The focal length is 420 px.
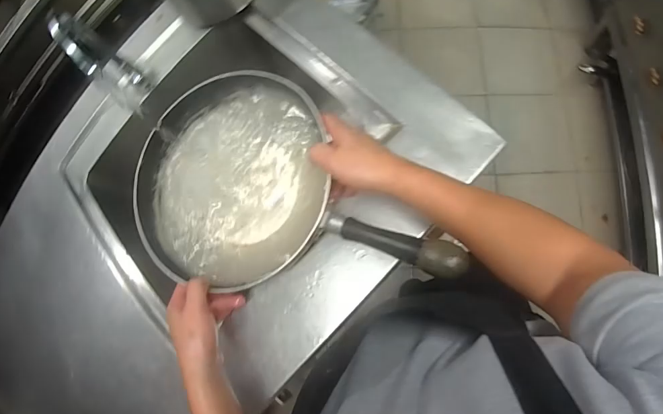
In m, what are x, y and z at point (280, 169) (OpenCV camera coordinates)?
(-0.070, -0.050, 0.560)

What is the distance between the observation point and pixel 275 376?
1.715 feet

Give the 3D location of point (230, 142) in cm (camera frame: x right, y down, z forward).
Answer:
(-14.8, -9.2, 58.1)

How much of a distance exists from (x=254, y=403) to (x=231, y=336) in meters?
0.099

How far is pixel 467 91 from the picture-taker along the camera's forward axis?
4.651 feet

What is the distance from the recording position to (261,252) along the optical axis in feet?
1.822

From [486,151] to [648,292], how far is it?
1.146 feet

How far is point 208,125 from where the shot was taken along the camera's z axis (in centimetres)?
58.7

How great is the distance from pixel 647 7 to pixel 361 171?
2.990 ft

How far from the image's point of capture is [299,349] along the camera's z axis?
20.68 inches

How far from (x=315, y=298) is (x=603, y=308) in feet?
1.234

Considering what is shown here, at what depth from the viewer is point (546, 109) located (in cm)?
133.9

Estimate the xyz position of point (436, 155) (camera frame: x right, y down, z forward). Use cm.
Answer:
(13.7, -6.9, 53.0)

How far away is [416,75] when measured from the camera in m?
0.555

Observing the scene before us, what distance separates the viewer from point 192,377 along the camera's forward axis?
1.364ft

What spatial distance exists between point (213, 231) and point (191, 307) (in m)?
0.134

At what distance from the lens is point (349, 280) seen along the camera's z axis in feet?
1.729
